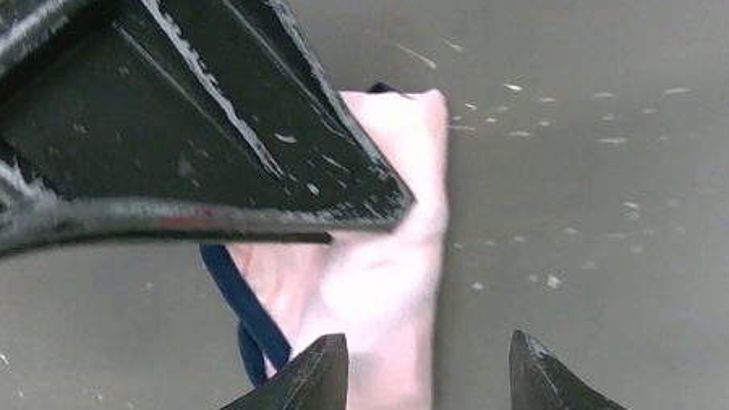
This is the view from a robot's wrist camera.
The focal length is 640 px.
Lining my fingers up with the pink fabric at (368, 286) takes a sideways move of 1.6 centimetres left.
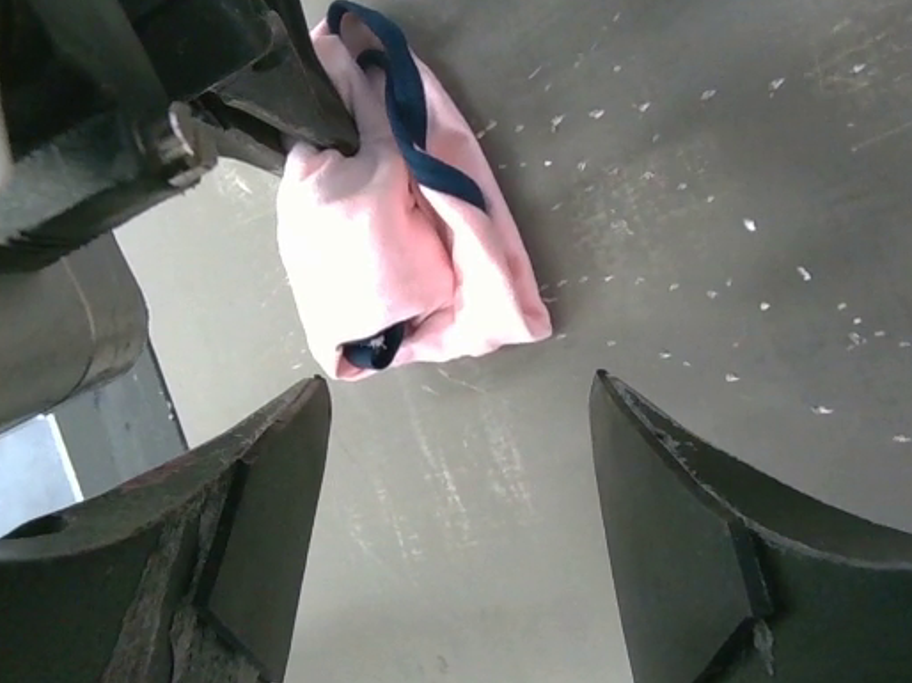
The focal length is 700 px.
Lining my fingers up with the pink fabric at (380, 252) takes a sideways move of 2.1 centimetres left.
